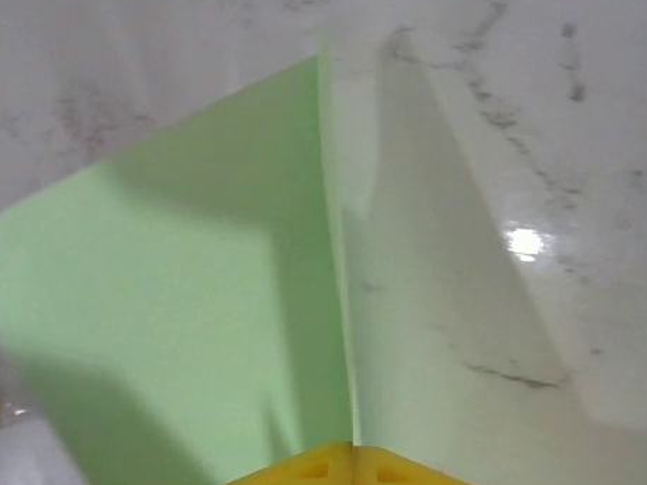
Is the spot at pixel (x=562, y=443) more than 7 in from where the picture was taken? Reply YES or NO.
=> NO
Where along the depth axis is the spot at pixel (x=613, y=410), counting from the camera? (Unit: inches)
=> 3.3 in from the camera.
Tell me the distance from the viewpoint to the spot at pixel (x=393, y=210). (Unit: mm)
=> The camera is 120 mm from the spot at pixel (x=393, y=210).
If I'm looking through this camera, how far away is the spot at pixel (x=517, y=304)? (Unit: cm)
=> Close to 9.7 cm.
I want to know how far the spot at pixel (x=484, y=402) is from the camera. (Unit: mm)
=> Estimated at 103 mm.
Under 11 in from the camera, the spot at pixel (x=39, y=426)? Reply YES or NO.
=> NO
